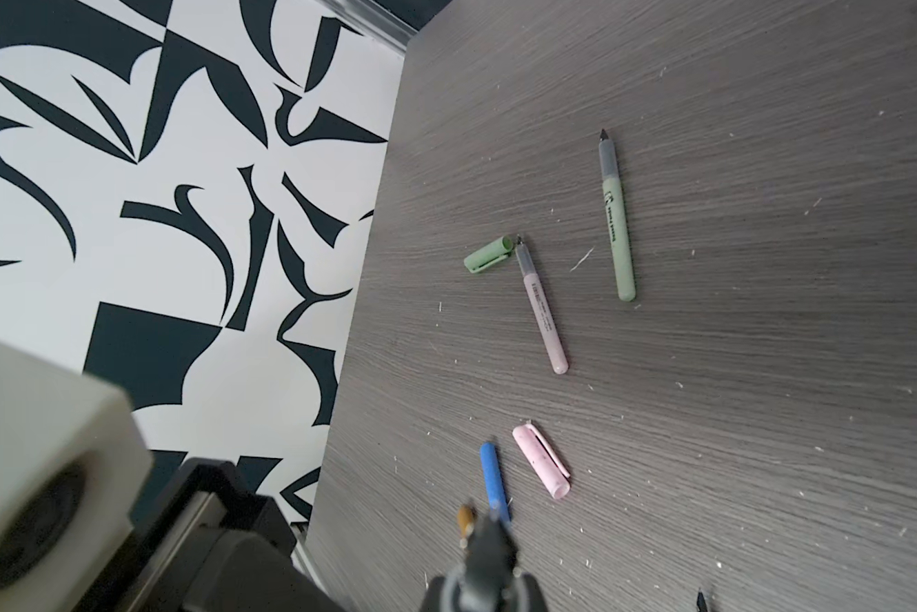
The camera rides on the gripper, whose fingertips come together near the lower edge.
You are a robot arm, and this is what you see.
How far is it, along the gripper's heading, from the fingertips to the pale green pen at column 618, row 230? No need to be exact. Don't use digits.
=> twenty-three centimetres
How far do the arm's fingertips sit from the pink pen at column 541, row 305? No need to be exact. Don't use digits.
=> twenty-six centimetres
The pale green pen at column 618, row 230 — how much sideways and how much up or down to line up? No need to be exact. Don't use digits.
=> right by nine centimetres, up by one centimetre
